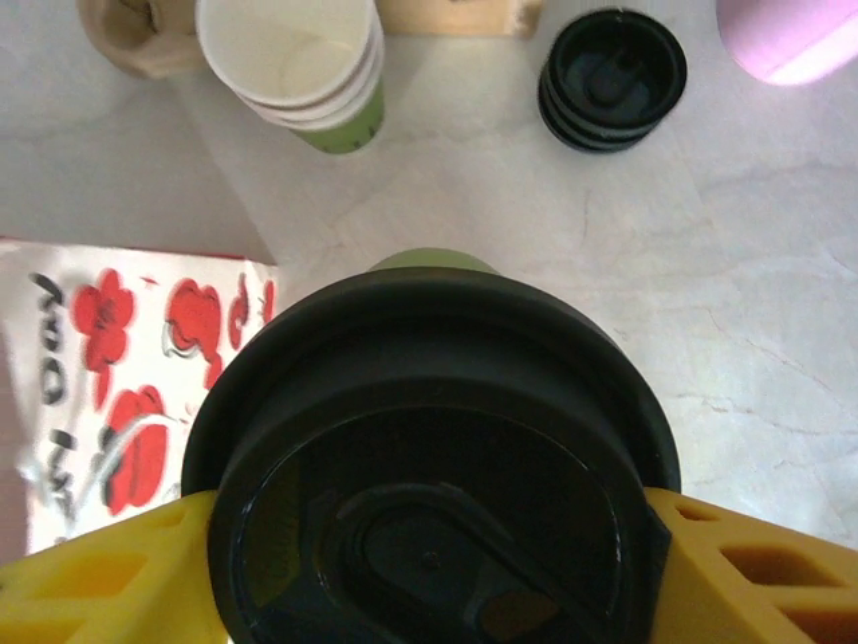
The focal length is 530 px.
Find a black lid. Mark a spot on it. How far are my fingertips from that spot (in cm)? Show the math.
Where the fingertips would meet: pixel (431, 522), depth ≈ 9.3 cm
Black lid: pixel (614, 73), depth ≈ 35.8 cm
Ahead = object depth - fingertip depth = 35.8 - 9.3 = 26.5 cm
Right of the fingertips ≈ 13.0 cm
Down from the fingertips ≈ -20.7 cm
Distance = sqrt(ahead^2 + right^2 + down^2) = sqrt(26.5^2 + 13.0^2 + (-20.7)^2) = 36.1 cm
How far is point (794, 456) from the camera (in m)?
0.39
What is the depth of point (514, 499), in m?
0.08
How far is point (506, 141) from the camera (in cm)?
39.5
